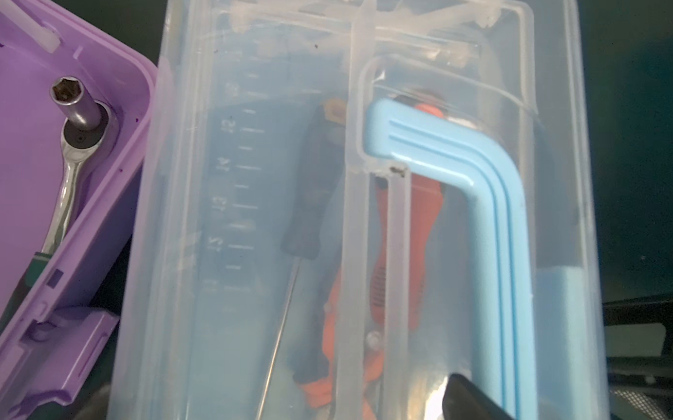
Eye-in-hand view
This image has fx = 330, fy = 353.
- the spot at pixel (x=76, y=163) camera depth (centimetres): 17
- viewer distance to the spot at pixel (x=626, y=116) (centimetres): 30
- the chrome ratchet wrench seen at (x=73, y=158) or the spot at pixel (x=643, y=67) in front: chrome ratchet wrench seen at (x=73, y=158)
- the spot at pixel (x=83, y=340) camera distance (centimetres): 16
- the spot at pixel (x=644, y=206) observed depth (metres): 0.29
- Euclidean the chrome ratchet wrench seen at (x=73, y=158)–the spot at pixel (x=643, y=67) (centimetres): 44
